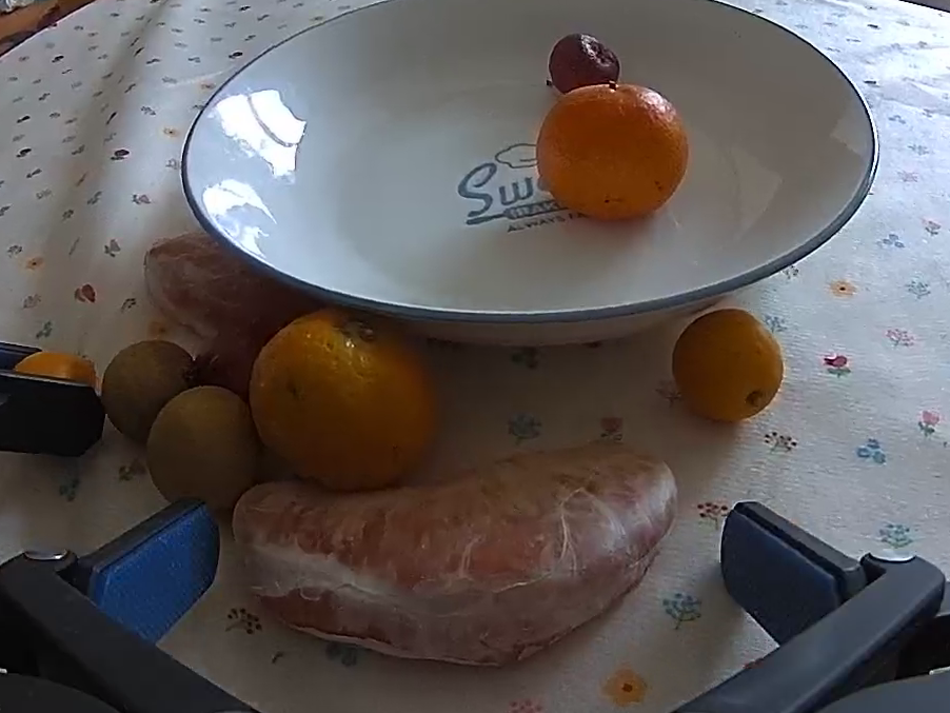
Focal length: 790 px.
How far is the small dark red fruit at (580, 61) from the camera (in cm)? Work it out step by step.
Real size ≈ 2.5 cm
Endpoints: (548, 67), (615, 55)
Size in the image = sqrt((615 - 548)^2 + (67 - 55)^2) = 68 px
Depth = focal length * real size / size in the image = 790 * 2.5 / 68 = 29.0 cm
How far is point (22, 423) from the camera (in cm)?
15.6
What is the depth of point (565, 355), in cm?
19.6
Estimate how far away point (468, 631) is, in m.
0.13
